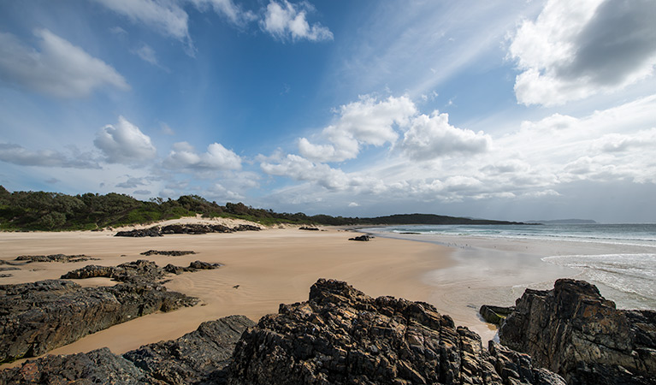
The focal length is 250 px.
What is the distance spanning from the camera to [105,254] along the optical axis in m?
15.9

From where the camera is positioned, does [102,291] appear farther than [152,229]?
No

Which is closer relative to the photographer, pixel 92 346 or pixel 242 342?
pixel 242 342

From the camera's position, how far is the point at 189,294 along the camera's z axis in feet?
27.6

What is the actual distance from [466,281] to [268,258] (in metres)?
10.8

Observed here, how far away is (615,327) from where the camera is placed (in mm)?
3752

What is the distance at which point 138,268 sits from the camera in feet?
34.2

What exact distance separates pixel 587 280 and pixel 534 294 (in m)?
8.83

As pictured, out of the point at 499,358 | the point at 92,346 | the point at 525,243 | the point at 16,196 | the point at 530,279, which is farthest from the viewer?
the point at 16,196

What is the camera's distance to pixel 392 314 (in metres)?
3.77

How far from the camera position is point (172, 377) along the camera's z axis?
3270mm

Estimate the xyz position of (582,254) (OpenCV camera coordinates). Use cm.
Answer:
(1933, 470, 1908)

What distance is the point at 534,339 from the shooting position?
480 cm

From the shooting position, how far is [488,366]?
9.49ft

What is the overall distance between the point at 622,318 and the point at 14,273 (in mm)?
17976

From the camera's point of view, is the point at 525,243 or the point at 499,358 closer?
the point at 499,358

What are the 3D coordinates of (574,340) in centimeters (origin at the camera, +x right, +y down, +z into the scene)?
(377, 226, 385)

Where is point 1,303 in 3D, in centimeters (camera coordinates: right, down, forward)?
(-610, 207, 470)

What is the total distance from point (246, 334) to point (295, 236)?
108 feet

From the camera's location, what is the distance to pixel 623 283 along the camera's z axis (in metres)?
10.4

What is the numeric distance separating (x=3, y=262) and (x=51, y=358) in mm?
15609

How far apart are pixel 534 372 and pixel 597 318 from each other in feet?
6.35

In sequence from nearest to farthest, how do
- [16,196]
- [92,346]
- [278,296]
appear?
[92,346]
[278,296]
[16,196]
